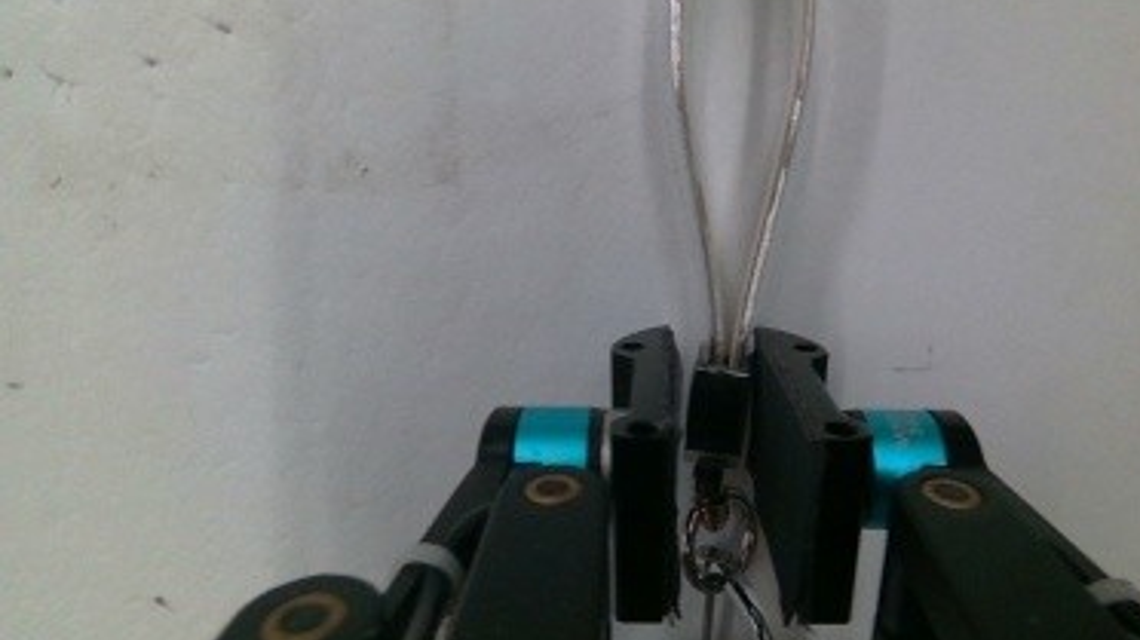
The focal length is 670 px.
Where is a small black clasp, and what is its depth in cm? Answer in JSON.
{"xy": [715, 414], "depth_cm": 9.2}
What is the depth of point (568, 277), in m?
0.12
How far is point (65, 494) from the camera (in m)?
0.12
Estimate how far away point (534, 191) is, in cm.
11.4
